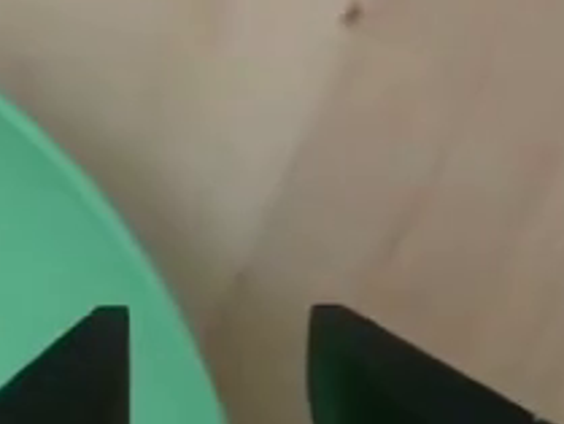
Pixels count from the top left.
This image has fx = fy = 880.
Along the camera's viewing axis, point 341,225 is 187 millimetres out.
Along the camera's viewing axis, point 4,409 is 72 millimetres out.
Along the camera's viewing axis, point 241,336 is 188 millimetres out.
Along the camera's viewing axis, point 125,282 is 172 millimetres out.
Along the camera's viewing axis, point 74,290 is 187 millimetres out.
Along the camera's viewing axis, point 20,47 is 200 millimetres out.
